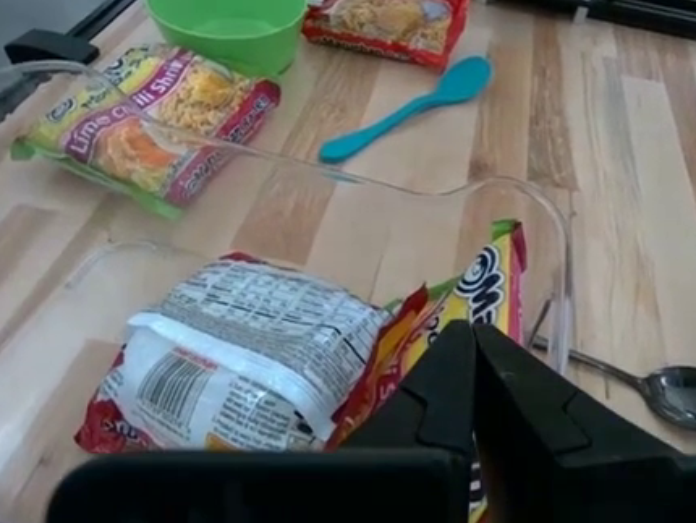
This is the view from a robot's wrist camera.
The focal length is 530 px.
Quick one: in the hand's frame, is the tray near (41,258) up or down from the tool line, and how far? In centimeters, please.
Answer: down: 4.9 cm
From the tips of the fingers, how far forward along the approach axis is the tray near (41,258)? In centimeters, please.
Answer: 17.5 cm
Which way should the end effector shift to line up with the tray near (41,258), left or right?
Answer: left
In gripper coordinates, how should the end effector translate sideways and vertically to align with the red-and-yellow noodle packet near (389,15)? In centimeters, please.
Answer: left: 4.1 cm and up: 8.9 cm
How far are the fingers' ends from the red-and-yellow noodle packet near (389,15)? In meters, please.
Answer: 0.405 m
